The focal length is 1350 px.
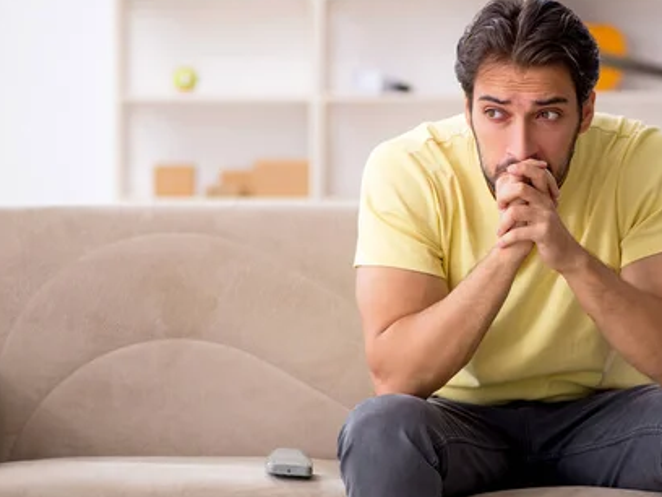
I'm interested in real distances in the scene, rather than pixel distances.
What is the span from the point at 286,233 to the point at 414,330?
0.55 m

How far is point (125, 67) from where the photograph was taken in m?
5.45

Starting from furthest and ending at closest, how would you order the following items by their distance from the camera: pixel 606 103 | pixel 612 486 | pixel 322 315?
pixel 606 103
pixel 322 315
pixel 612 486

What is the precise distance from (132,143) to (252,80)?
0.56 meters

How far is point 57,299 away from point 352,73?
3.27m

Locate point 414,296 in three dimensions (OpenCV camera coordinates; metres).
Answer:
(0.13, 0.07, 2.06)

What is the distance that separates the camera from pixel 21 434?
2421mm

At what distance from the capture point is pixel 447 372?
2001mm

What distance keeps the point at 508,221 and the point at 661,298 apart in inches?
10.9

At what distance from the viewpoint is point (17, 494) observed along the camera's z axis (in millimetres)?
2063

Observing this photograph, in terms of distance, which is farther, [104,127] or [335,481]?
[104,127]

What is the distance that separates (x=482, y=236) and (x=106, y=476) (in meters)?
0.70

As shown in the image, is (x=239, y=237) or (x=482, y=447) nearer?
(x=482, y=447)

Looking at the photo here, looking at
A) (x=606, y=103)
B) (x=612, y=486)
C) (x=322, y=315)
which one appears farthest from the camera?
(x=606, y=103)

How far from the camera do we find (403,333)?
2.01 m

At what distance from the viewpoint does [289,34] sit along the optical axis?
5617 millimetres

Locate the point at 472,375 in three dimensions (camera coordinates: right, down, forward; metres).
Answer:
(0.23, 0.20, 2.15)

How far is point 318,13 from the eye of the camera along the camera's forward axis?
533 centimetres

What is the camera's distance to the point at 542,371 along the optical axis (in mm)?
2127

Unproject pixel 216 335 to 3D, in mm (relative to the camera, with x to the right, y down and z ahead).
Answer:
(-207, 157, 2459)

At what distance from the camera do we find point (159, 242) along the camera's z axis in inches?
97.8

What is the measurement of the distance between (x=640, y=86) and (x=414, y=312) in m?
3.86

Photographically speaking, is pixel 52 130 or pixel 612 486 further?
pixel 52 130
